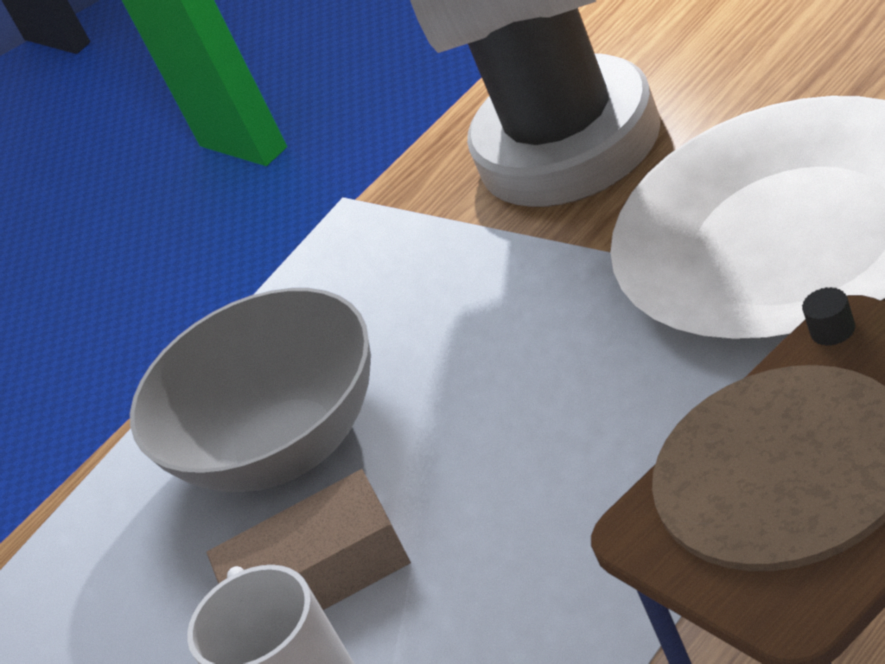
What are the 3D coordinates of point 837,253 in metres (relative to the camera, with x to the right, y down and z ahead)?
(0.240, -0.048, 1.240)

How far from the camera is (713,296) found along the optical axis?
1.250 meters

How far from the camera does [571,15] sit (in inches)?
52.73

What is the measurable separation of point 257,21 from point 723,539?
2828 millimetres

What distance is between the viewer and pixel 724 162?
52.38 inches

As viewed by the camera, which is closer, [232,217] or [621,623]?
[621,623]

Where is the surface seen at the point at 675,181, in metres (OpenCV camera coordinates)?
(0.151, -0.098, 1.327)

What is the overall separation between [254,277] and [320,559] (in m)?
1.773

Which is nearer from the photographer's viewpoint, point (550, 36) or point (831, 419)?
point (831, 419)

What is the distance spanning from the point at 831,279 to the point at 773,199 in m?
0.094

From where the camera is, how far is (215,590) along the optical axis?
1071 millimetres

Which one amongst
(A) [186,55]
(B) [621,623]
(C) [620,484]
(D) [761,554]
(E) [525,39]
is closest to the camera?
(D) [761,554]

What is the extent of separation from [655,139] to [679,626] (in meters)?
0.426

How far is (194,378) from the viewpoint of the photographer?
4.345 feet

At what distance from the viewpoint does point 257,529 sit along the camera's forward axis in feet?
3.915

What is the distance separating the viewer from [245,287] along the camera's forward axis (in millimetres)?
2895

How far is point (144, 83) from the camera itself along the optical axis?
343.0 cm
